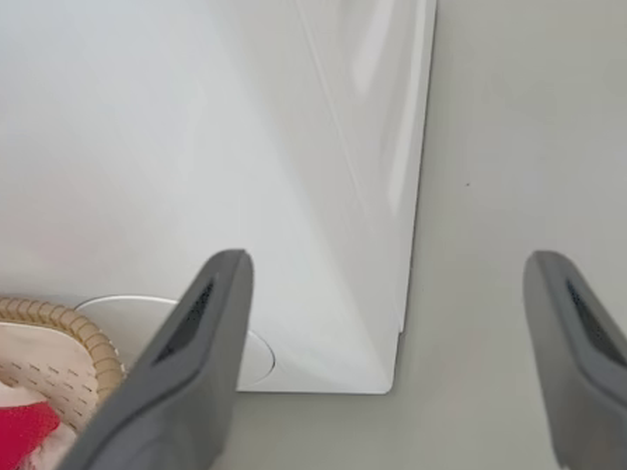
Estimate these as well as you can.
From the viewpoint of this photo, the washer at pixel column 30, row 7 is 0.201 meters away.
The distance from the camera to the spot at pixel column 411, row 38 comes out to 0.475 meters.
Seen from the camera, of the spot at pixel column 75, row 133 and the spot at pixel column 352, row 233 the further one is the spot at pixel column 352, row 233.
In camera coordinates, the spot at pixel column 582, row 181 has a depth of 0.476 meters.
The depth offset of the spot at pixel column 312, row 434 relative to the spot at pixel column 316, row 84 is 0.158 meters.
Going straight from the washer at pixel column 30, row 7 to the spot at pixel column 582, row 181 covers 0.389 meters.
